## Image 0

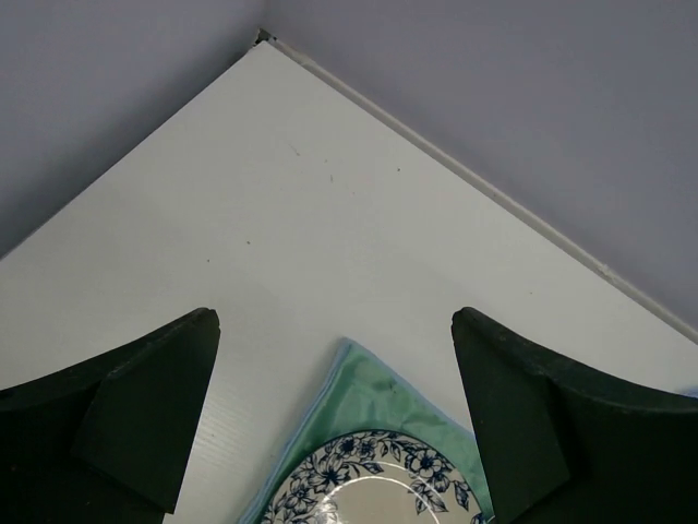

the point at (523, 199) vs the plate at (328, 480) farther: The point at (523, 199).
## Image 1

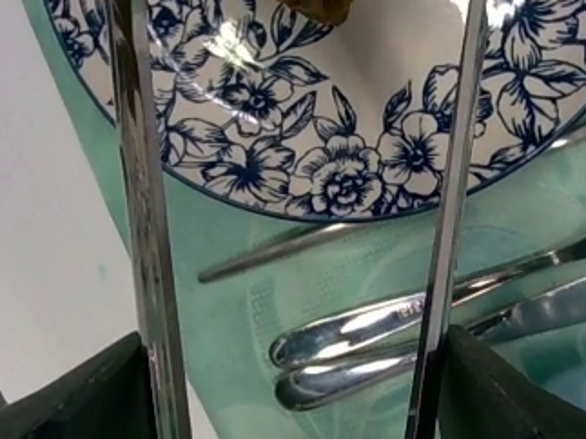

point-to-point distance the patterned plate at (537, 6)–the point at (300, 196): 9.9 cm.
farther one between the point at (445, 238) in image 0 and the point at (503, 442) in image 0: The point at (445, 238) in image 0.
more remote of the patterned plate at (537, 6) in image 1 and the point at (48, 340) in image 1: The point at (48, 340) in image 1.
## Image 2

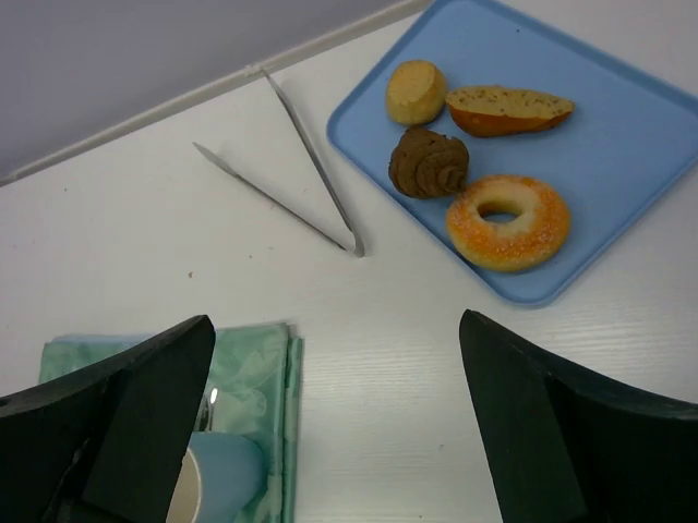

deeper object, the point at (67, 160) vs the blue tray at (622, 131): The point at (67, 160).
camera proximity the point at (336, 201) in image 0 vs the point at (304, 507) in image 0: The point at (304, 507) in image 0.
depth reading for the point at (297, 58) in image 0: 60.9 cm.
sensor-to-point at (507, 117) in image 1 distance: 23.1 cm.
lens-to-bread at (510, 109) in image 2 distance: 37.0 cm.
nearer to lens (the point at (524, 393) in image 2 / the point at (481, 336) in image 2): The point at (524, 393) in image 2.
